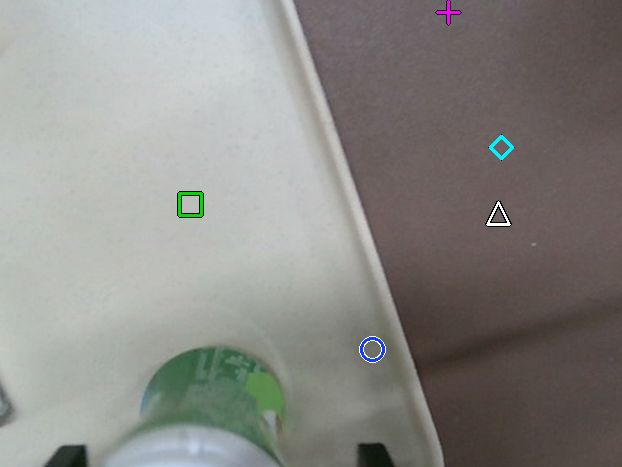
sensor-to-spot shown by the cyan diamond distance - 7.7 inches
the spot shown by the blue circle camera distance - 7.8 inches
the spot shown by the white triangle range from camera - 7.7 inches
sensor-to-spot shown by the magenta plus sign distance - 7.5 inches
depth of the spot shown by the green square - 7.7 inches
